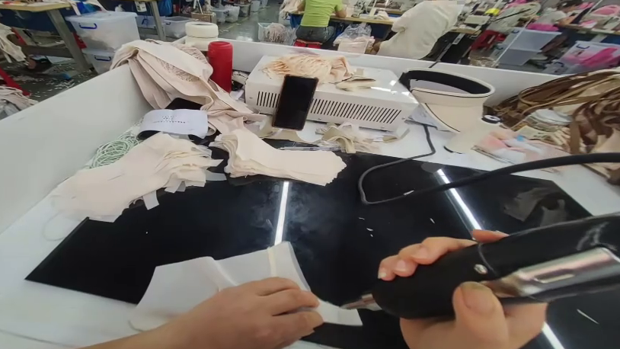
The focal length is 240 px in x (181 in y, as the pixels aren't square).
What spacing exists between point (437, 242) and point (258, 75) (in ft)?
1.794

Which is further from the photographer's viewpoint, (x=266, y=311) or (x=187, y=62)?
(x=187, y=62)

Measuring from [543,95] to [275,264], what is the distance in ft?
3.042

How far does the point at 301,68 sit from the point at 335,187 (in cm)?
35.4

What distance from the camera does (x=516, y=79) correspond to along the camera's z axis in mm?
841

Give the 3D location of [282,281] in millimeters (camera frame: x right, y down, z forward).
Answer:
(-31, 147, 261)

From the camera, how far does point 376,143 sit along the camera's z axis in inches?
22.71

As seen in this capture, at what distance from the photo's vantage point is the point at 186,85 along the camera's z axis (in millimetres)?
446

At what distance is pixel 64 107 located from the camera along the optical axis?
266 millimetres

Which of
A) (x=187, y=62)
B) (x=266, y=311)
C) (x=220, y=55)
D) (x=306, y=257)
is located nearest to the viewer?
(x=266, y=311)

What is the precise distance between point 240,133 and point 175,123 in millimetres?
141

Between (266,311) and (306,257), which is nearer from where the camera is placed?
(266,311)

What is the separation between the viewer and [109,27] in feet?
4.678

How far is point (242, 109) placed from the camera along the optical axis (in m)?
0.508

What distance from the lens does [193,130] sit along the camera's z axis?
433 mm

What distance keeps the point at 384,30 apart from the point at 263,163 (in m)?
3.387

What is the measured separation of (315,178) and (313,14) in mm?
2748

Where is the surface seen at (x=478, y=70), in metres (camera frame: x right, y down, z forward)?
(0.486, -0.419, 0.818)

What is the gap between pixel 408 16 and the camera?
7.277ft

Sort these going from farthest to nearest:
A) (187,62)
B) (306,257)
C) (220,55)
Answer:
(220,55)
(187,62)
(306,257)

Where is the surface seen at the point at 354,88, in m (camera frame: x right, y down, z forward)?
(0.098, -0.260, 0.558)

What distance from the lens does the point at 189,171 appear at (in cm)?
35.4
